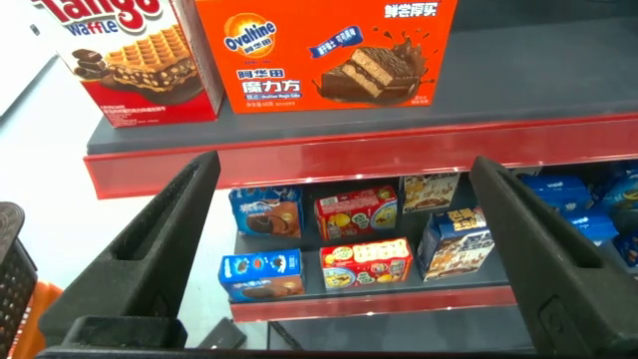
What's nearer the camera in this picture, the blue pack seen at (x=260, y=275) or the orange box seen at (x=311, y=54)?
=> The orange box.
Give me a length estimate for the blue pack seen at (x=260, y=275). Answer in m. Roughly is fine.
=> 0.12 meters.
